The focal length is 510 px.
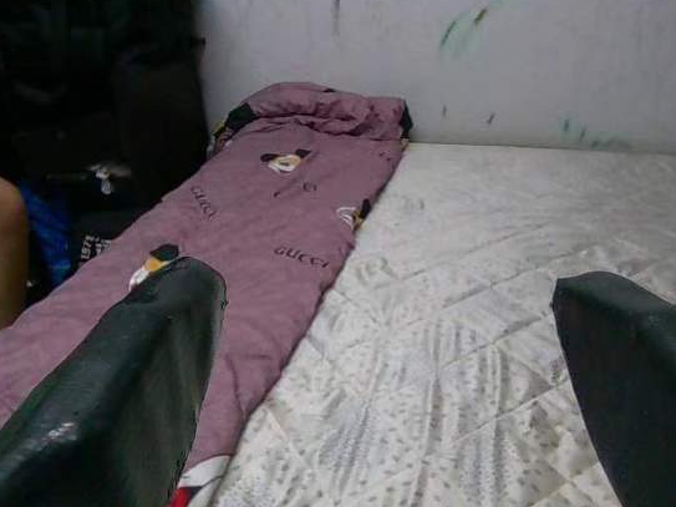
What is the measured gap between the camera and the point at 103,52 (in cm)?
103.1

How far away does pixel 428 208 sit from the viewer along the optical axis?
1004 mm

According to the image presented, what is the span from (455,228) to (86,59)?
0.80 meters

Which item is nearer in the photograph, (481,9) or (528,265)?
(528,265)

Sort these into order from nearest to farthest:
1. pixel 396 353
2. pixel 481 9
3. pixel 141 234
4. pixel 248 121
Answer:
1. pixel 396 353
2. pixel 141 234
3. pixel 481 9
4. pixel 248 121

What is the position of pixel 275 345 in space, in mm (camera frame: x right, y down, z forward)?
(-78, 116, 642)

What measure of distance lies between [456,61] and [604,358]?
1.29 m

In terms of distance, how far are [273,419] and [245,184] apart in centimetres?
61.7

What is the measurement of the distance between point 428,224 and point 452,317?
0.28 meters

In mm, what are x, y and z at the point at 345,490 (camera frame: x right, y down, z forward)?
(7, 228, 487)

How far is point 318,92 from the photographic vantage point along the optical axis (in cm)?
131.2

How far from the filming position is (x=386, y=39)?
1.27 metres

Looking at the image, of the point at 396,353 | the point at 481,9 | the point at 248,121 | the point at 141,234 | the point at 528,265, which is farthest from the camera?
the point at 248,121

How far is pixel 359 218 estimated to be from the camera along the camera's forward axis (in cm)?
95.1

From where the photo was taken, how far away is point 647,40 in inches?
44.79

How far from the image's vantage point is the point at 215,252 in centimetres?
85.0

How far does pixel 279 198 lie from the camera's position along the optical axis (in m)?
1.01

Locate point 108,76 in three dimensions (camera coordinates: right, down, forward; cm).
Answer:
(-47.5, -36.7, 107.8)

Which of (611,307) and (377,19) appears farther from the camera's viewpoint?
(377,19)

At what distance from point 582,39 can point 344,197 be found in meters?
0.69

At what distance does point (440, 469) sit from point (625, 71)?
1.09 m

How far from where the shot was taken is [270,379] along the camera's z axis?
1.990 feet

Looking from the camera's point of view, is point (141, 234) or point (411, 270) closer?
point (411, 270)
